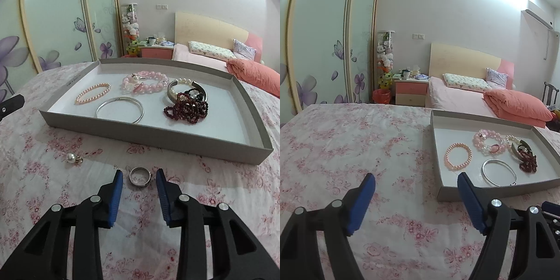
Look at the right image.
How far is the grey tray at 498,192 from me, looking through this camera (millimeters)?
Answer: 163 mm from the camera.
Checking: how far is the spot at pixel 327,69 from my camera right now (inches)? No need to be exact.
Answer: Somewhere near 35 in.
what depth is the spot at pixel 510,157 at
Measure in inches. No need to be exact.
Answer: Its depth is about 10 in.
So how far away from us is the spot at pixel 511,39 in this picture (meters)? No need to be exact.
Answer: 1.56 m from the camera.
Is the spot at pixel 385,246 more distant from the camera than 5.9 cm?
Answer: Yes.
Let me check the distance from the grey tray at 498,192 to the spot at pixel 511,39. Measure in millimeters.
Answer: Estimated: 2706 mm.
